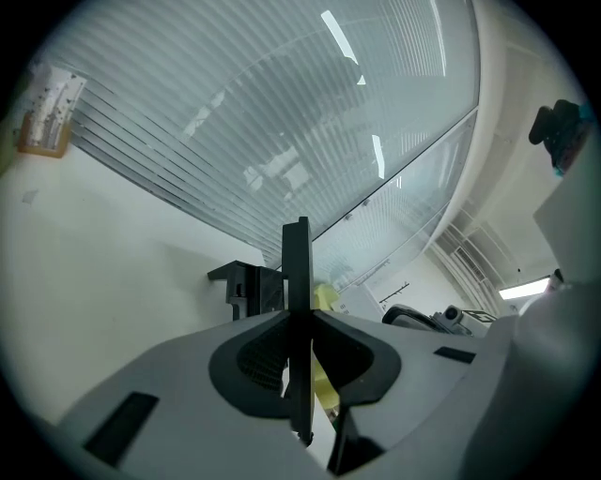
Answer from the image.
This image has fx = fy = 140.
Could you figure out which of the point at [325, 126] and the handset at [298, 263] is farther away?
The point at [325, 126] lies farther out.
